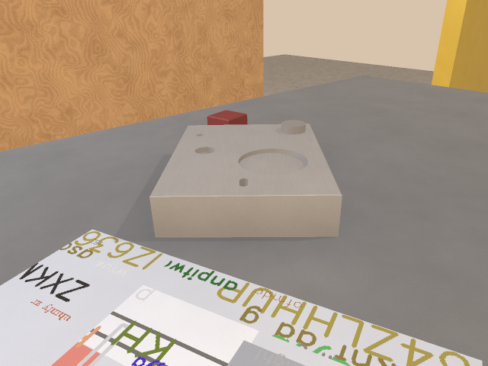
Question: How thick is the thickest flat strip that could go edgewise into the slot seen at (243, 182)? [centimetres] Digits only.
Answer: 0.5

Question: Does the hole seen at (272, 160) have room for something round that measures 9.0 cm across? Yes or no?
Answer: No.

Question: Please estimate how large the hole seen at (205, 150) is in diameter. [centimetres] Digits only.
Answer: 1.5

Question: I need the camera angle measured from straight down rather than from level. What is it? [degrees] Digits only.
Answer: 65

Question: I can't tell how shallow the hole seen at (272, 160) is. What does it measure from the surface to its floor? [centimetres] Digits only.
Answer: 0.3

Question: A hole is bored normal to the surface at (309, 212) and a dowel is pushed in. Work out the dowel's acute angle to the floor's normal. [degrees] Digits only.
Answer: 90

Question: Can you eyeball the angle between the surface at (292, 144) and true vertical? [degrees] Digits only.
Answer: 90

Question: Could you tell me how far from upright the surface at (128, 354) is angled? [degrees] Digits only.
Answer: 90

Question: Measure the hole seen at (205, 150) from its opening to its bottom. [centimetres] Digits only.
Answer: 0.4

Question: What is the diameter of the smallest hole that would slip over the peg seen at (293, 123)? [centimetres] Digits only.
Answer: 2.0

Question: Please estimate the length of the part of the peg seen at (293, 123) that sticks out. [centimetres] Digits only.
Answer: 0.6

